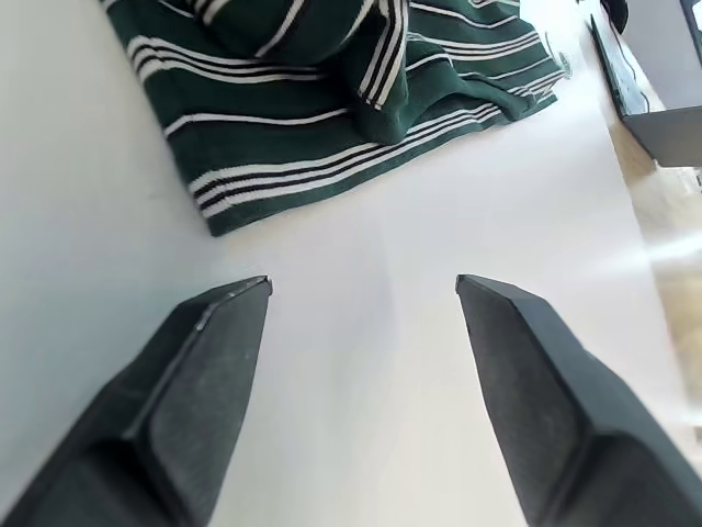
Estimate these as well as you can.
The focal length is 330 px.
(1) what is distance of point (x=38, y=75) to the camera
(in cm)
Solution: 8.4 centimeters
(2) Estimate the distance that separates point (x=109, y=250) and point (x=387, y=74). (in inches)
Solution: 4.2 inches
